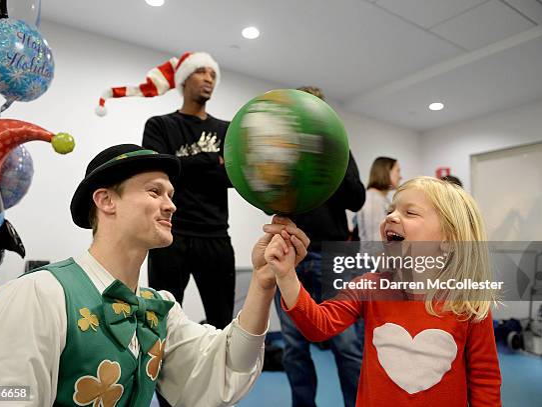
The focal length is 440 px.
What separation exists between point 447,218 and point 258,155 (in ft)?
2.21

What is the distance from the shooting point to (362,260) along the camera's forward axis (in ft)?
6.98

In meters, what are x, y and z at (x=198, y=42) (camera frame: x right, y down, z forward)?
(-0.68, -1.50, 4.08)

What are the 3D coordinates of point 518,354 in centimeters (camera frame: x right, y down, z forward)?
(230, 140, 409)

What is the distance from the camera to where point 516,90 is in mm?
5297

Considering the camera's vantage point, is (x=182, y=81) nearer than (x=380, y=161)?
Yes

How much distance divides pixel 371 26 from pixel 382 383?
3413mm

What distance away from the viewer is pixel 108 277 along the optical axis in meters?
0.96

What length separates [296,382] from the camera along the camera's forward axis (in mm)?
2097

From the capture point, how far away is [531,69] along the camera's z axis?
15.4 ft

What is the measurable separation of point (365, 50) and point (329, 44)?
0.41 m

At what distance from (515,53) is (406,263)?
13.0 ft

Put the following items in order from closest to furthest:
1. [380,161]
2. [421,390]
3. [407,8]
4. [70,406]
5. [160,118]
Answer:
[70,406]
[421,390]
[160,118]
[380,161]
[407,8]

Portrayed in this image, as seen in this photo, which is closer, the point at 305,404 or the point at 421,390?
the point at 421,390

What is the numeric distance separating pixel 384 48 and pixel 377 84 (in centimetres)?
100

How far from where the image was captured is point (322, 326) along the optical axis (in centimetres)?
115

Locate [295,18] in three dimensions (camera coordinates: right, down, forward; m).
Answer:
(0.21, -1.55, 3.69)

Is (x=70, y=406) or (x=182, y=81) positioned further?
(x=182, y=81)

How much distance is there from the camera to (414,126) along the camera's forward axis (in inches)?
266

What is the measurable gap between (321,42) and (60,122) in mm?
2428

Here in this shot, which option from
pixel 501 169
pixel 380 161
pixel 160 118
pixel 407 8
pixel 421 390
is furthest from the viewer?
pixel 501 169

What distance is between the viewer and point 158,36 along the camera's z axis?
397cm

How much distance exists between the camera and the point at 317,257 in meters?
1.99
